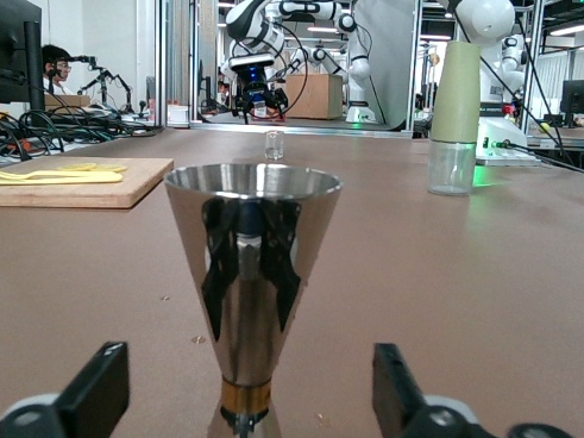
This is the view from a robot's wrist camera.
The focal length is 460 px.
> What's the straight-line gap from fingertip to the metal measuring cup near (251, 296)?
6.1 centimetres
